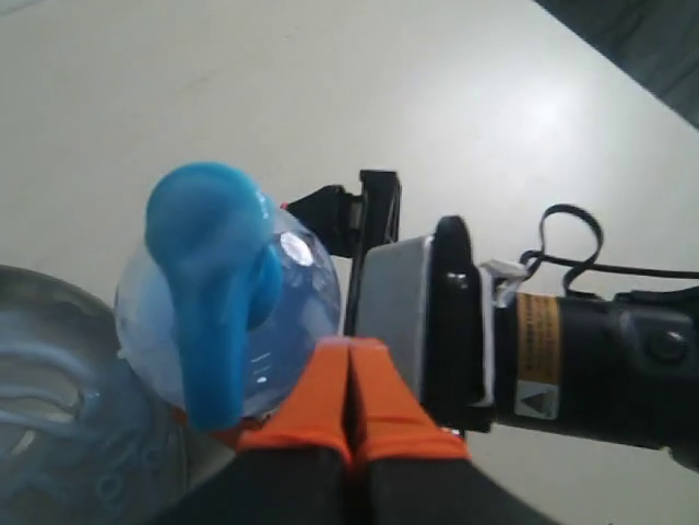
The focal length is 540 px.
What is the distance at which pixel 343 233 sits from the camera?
25.2 centimetres

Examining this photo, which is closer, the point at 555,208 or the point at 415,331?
the point at 415,331

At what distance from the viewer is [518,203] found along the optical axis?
529 mm

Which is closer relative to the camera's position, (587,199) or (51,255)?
(51,255)

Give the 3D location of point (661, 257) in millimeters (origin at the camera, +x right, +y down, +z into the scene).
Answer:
(321, 20, 556)

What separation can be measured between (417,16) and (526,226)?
281 millimetres

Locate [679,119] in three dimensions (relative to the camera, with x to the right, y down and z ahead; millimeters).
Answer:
(422, -150, 691)

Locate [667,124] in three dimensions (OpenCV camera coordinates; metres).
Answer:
(0.398, -0.142, 0.676)

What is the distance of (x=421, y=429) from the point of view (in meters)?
0.083

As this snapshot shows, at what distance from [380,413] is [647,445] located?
174mm

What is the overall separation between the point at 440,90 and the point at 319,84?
136mm

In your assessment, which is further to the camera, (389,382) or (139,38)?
(139,38)

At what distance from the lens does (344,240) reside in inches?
9.97

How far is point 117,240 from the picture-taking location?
0.386 metres

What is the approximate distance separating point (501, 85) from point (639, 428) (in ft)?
1.563

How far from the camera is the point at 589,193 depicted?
0.569m

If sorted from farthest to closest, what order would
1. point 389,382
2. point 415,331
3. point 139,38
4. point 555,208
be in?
point 555,208
point 139,38
point 415,331
point 389,382

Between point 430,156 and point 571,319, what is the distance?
12.99 inches

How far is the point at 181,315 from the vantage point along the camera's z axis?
0.111 meters

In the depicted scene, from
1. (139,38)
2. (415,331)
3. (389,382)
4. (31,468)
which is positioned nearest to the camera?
(389,382)

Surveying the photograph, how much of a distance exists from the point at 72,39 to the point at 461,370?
44.4 cm

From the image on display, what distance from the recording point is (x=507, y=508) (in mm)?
64

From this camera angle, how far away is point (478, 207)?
510mm
